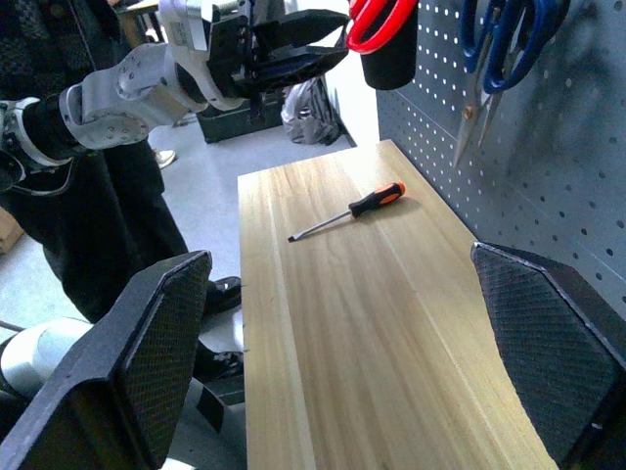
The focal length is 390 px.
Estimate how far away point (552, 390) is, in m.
0.072
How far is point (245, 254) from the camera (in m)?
0.535
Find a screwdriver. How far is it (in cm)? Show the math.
Position in the image: (389, 193)
Edges: (291, 242), (404, 185)
Size in pixels = sqrt((404 - 291)^2 + (242 - 185)^2) = 127 px
True size: about 17.8 cm
Depth = focal length * true size / size in pixels = 390 * 17.8 / 127 = 54.7 cm
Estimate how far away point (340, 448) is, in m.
0.304
